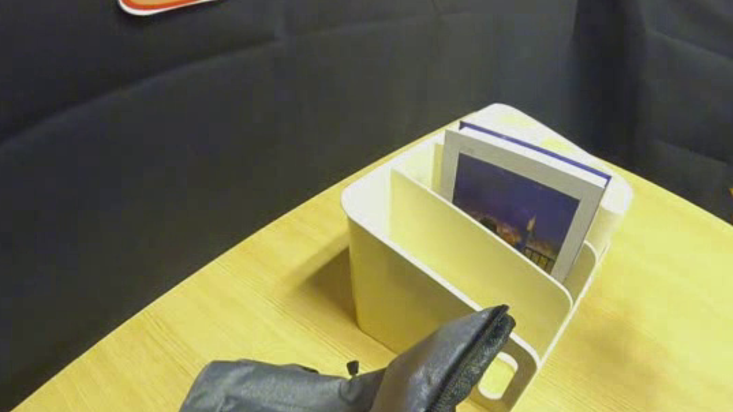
- more distant of the surface at 243,247 / the surface at 388,277: the surface at 243,247
- the surface at 681,77 to the surface at 265,14 dist: 41.1 in
- direct distance the surface at 174,277–the surface at 388,277: 12.7 in
- the surface at 243,247 to the surface at 52,146 dist: 14.5 in
- far object the surface at 265,14 vs the surface at 681,77: the surface at 681,77
